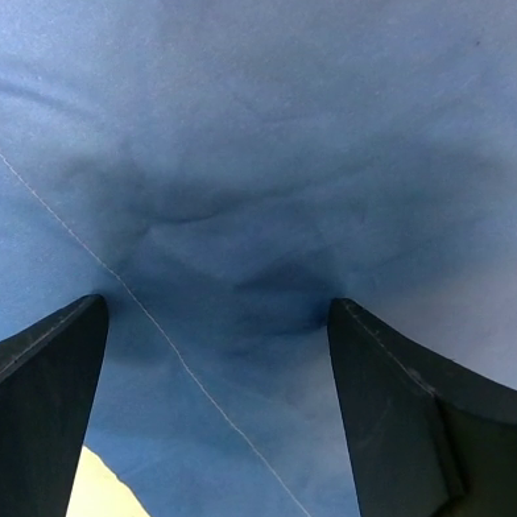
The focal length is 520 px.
Side offset from my fingertips to the cloth at (224, 128)? [m]
0.003 m right

How far past the fingertips, in the pointing direction, is the cloth at (224, 128)?
a: 0.038 m
b: 0.021 m
b

